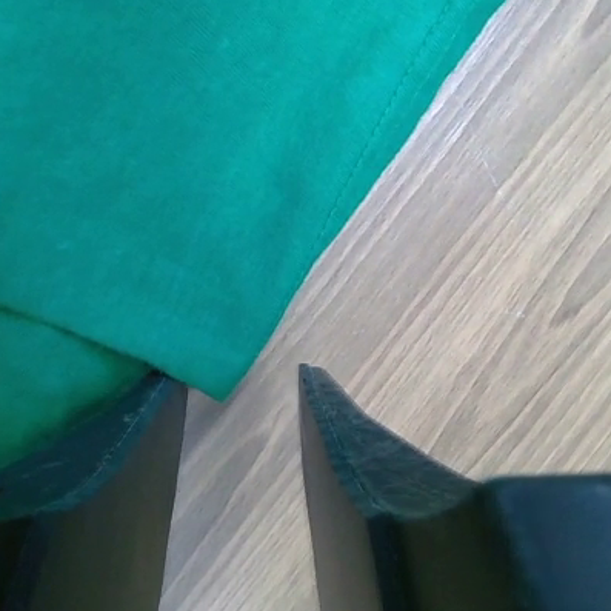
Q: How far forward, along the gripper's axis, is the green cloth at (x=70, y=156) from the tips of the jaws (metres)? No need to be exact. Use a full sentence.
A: The fingertips would draw level with the green cloth at (x=70, y=156) after a forward move of 0.01 m.
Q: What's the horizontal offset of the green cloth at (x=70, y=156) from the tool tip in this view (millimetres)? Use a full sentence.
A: The lateral offset of the green cloth at (x=70, y=156) from the gripper fingertips is 30 mm left.
